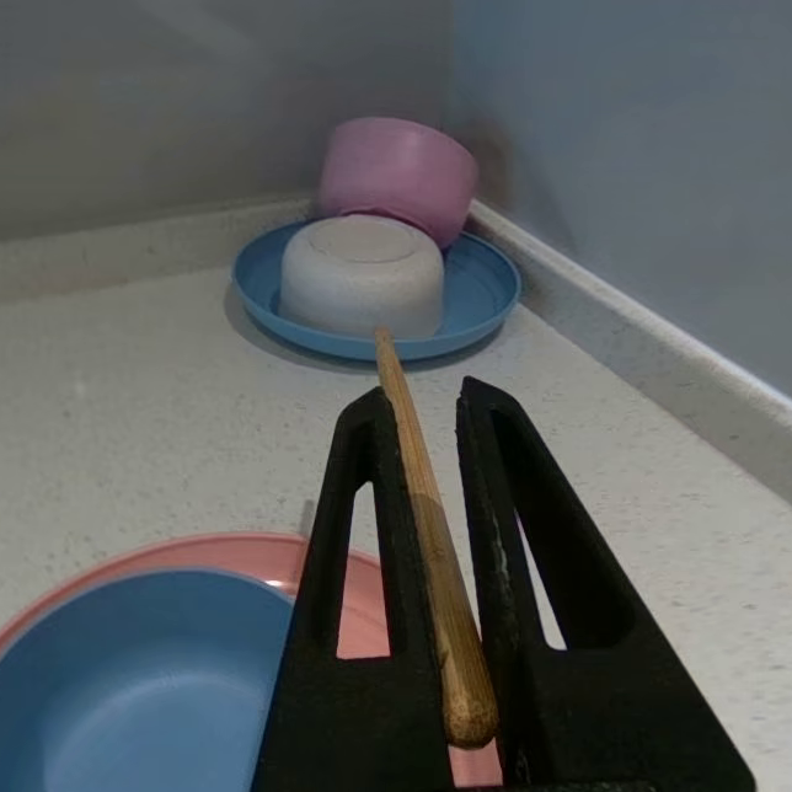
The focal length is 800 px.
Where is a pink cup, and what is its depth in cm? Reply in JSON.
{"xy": [400, 174], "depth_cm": 52.8}
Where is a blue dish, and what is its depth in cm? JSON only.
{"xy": [481, 274], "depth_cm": 59.0}
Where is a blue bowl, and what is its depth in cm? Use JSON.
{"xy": [114, 717], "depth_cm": 28.5}
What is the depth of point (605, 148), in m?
0.49
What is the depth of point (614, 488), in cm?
41.8
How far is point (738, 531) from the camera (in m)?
0.40
